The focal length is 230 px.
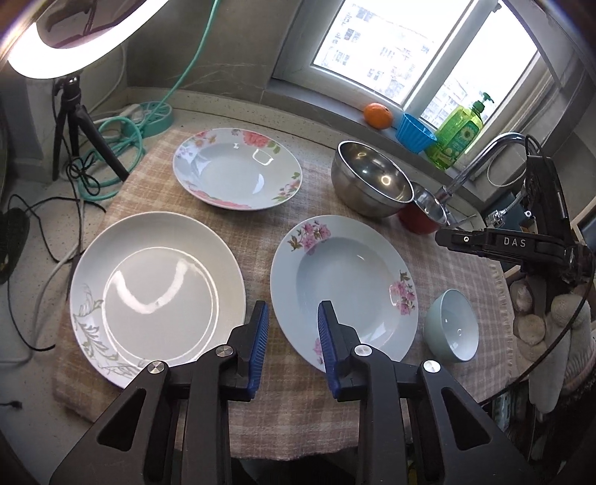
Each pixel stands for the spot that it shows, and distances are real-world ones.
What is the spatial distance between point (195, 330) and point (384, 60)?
2.328ft

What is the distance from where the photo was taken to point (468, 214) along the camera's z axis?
2.133 ft

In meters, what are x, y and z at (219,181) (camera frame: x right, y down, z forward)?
(-0.103, -0.092, 0.298)

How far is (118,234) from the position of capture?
0.625ft

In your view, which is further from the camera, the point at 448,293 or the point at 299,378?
the point at 448,293

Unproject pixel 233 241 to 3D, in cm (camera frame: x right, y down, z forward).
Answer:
(-7.0, -0.8, 26.0)

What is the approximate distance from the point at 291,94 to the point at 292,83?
0.091 meters

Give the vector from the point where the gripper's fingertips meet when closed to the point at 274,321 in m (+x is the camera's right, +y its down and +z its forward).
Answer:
(-0.020, 0.042, 0.101)

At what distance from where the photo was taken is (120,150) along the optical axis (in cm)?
29.7

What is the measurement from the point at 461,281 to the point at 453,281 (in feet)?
0.121

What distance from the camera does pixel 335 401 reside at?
0.677 ft

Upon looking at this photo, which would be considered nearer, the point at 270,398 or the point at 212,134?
the point at 270,398

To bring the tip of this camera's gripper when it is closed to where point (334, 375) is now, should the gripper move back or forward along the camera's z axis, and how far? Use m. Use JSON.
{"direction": "back", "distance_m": 0.060}

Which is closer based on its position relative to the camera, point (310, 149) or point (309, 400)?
point (309, 400)

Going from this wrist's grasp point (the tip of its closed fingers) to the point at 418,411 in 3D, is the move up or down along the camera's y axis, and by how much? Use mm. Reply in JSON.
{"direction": "down", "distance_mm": 19}

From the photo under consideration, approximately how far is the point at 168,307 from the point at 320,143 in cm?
47.6

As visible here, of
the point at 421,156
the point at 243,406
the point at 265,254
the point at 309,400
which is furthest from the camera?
the point at 421,156

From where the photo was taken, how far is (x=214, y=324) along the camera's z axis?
0.200m

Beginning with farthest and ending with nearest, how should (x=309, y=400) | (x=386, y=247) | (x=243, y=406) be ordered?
(x=386, y=247) → (x=309, y=400) → (x=243, y=406)

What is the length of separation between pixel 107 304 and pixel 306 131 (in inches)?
19.75

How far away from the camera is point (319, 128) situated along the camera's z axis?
475mm

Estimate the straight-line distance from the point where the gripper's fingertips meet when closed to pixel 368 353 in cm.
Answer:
6.4

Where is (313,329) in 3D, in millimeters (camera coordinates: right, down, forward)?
(20, 84, 224)

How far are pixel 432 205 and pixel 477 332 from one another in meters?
0.270

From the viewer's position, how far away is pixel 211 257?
22.3 centimetres

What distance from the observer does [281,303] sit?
21.7 cm

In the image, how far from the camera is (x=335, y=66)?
18.21 inches
